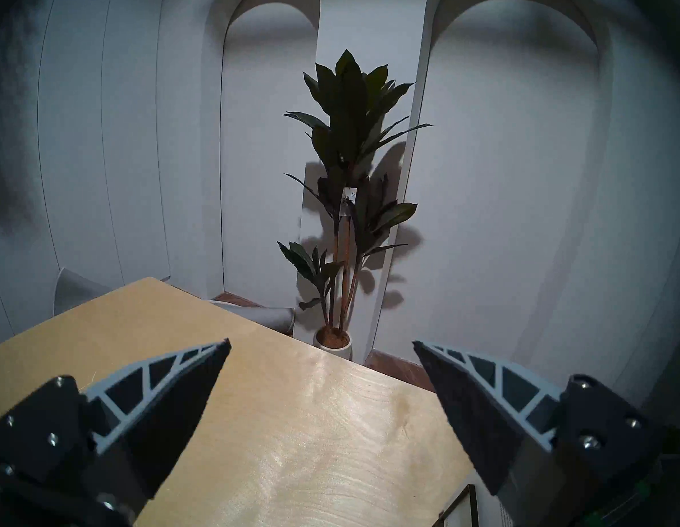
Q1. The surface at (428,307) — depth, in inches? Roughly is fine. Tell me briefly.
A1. Looking through the camera, the surface at (428,307) is about 63 in away.

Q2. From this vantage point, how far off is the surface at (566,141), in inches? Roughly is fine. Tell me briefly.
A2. From where the picture was taken, the surface at (566,141) is about 42 in away.

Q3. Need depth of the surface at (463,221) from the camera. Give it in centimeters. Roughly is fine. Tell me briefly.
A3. The camera sees the surface at (463,221) at a depth of 138 cm.

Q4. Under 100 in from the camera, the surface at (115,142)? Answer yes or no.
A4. yes

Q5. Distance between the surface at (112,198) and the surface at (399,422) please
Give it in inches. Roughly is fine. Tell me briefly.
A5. The distance from the surface at (112,198) to the surface at (399,422) is 80 in.

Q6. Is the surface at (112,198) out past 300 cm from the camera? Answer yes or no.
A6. no

